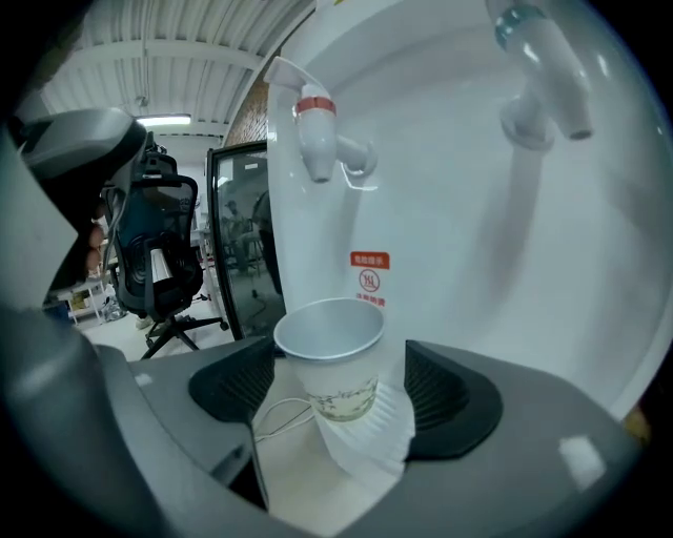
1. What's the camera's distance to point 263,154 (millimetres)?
The depth is 559mm.
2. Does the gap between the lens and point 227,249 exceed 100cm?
no
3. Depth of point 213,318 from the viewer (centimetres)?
That's 93.0cm.
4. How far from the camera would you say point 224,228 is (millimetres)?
Somewhere near 586mm.
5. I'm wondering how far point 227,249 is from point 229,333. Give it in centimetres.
About 66.3cm.
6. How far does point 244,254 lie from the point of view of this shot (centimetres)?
62.6cm, roughly.
